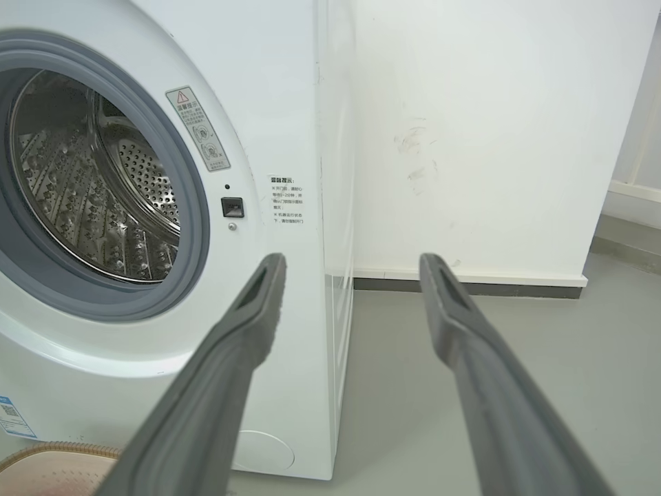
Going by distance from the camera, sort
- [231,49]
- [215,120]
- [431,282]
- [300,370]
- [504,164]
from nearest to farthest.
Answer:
[431,282], [231,49], [215,120], [300,370], [504,164]

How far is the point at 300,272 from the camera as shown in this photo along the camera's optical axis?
1.226 ft

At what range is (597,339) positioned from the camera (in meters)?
0.826

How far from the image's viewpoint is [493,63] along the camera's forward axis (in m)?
0.780

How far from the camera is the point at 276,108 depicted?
30.1 centimetres

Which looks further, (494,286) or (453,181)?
(494,286)

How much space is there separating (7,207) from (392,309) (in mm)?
861

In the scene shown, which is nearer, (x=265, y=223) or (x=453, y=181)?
(x=265, y=223)

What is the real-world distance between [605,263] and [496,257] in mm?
538

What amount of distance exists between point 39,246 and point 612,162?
48.70 inches

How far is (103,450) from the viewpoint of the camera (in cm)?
47.6

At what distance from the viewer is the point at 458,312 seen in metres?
0.087

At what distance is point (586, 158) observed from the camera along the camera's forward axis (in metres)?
0.839

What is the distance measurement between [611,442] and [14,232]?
104.3 cm

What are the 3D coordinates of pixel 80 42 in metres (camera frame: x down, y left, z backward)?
(-0.194, 0.236, -0.318)

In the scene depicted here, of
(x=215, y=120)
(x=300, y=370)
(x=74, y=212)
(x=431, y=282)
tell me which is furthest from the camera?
(x=74, y=212)

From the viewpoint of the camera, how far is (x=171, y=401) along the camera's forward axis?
6.7 centimetres

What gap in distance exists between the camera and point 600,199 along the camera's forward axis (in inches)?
34.24

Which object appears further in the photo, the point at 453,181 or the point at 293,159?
the point at 453,181

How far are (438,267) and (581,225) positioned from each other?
1.057m

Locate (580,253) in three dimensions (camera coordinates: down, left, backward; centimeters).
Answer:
(1.7, -72.7, -94.1)

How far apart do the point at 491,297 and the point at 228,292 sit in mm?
875

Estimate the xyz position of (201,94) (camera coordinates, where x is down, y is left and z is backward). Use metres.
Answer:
(-0.145, 0.122, -0.323)
